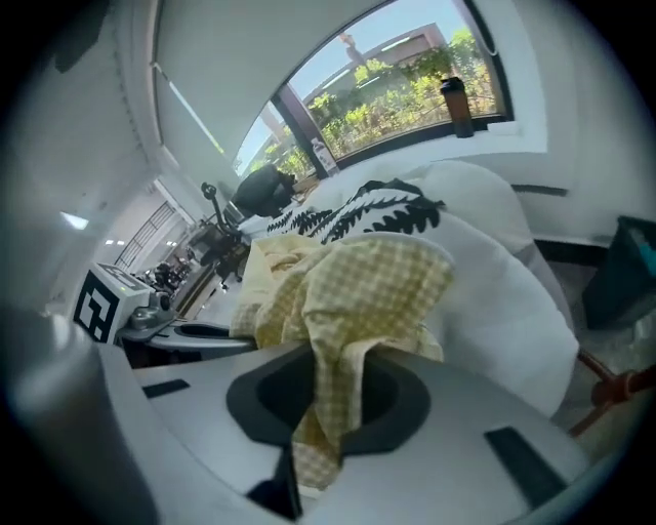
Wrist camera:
Please tell me the depth of pixel (426, 147) as seen from the camera.
Answer: 470 millimetres
Tell me how far into the scene pixel (196, 199) sits, measured from the camera.
Answer: 2141 millimetres
Pixel (354, 261) from pixel (218, 246), distance?
Answer: 2029 millimetres
